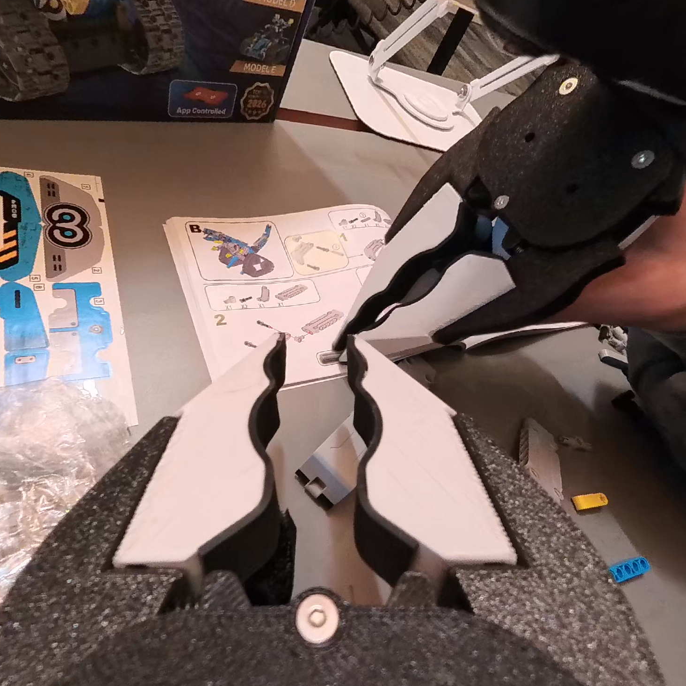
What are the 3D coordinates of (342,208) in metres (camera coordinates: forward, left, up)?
(0.288, 0.002, 0.097)

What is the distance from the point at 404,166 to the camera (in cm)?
40.4

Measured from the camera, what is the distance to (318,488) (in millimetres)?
173

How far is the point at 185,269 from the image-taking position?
0.726 ft

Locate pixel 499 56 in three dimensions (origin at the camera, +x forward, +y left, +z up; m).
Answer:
(3.652, -1.353, 2.503)

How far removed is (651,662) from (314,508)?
0.462 feet

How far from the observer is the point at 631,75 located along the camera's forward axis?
0.341 ft

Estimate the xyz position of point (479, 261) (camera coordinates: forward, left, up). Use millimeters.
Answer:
(167, -57, 33)

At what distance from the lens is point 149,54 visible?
9.80 inches

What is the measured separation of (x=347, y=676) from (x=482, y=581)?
27 millimetres

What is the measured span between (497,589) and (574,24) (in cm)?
11.3

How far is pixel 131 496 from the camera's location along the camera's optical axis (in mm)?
68

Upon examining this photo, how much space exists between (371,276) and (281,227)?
0.312 ft

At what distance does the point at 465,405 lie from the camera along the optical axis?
0.252 meters

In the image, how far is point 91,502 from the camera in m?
0.067

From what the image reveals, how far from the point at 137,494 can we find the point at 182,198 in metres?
0.232

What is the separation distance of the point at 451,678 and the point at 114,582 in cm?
5.1

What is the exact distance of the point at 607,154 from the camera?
0.140 meters
